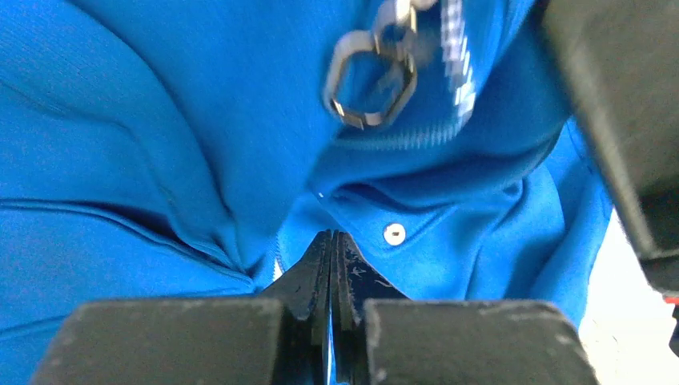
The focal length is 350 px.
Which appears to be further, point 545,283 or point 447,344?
point 545,283

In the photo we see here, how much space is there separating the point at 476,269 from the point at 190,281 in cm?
24.4

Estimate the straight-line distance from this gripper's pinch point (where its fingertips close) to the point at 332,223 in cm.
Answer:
10.8

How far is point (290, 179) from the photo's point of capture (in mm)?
151

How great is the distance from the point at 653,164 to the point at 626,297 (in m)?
0.464

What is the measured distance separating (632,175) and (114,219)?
8.62 inches

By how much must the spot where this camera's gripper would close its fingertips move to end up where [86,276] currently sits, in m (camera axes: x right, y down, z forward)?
(-0.141, 0.026, 0.042)

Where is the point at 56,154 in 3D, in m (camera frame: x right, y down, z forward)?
(-0.140, -0.020, 0.167)

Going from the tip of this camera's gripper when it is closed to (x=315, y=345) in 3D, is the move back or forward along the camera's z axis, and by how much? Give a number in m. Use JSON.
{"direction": "back", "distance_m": 0.100}

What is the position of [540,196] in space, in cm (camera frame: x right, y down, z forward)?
(18.9, 0.0, 32.5)

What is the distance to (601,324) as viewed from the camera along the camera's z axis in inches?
15.77

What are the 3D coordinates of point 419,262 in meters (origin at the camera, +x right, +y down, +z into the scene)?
(0.068, 0.058, 0.298)

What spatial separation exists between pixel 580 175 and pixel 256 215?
14.41 inches

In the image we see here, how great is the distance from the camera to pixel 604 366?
400mm

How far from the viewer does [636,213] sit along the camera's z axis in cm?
8.2

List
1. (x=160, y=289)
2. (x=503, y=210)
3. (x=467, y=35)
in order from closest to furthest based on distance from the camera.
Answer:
(x=467, y=35)
(x=160, y=289)
(x=503, y=210)

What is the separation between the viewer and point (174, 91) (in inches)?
5.66

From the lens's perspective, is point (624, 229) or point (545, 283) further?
point (545, 283)

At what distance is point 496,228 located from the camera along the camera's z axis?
0.322m

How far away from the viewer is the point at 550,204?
0.333 m

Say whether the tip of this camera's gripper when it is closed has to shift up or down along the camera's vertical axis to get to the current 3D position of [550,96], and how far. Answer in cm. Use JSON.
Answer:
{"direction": "up", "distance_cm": 3.7}

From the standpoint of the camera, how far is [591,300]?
1.296 feet

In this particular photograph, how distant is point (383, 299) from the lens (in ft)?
0.249

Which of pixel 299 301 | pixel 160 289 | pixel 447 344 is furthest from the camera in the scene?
pixel 160 289

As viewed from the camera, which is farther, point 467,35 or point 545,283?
point 545,283

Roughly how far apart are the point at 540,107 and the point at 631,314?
508 mm

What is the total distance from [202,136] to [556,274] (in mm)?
329
